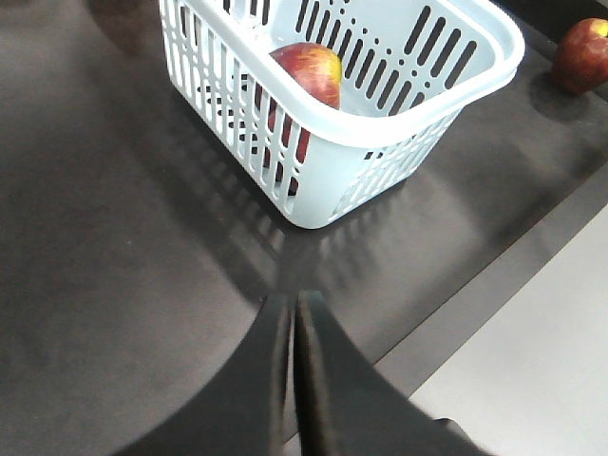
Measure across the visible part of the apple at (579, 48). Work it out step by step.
Physical size ≈ 8.0 cm
Opposite edges: (579, 22), (579, 93)
Apparent size = 93 − 22 = 71 px
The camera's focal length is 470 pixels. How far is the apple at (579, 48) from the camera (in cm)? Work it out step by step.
Depth = focal length × physical size / apparent size = 470 × 8.0 / 71 = 53.0 cm
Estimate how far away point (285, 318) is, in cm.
10.0
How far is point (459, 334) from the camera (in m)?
0.353
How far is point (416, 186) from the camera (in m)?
0.445
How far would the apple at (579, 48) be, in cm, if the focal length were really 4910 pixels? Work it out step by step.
Depth = focal length × physical size / apparent size = 4910 × 8.0 / 71 = 553.2 cm
